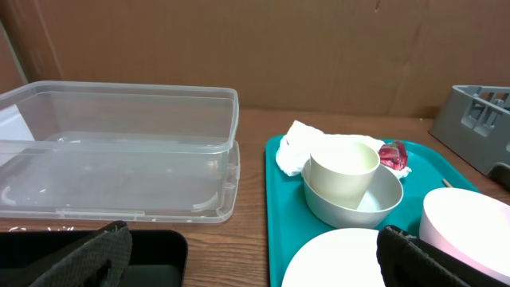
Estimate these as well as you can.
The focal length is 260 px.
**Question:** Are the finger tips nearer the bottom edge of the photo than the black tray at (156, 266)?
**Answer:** No

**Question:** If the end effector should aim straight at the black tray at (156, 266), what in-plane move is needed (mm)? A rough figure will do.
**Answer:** 96 millimeters left, 145 millimeters down

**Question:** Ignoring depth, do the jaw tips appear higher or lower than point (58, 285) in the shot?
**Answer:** Higher

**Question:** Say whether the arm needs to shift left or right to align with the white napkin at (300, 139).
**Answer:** Right

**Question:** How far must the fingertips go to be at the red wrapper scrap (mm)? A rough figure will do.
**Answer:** 376 millimeters

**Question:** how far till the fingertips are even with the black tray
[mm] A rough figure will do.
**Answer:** 101 millimeters

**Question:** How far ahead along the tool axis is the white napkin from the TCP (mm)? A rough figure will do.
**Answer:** 330 millimeters

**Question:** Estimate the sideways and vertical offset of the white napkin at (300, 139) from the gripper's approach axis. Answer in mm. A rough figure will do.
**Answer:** 75 millimeters right, 115 millimeters down

